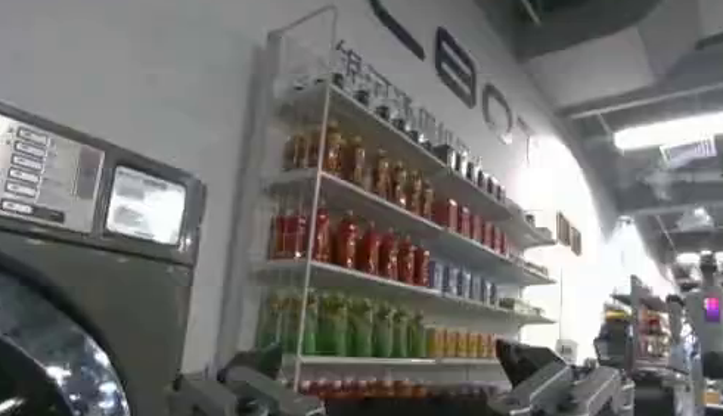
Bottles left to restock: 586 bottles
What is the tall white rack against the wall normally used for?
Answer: It is used for storing and displaying goods such as bottles.
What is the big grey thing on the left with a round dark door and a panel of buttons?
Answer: A front-loading washing machine or dryer
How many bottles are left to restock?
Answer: There are 586 bottles left to restock.
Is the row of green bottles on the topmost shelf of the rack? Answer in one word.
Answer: No
Looking at this photo, is point [338, 328] farther from the camera than the bottle shelf at [379, 252]? Write 1 for yes and 0 for no.
Answer: 0
point [381, 185] further than 1 meter from cam
Write 1 for yes and 0 for no.
Answer: 1
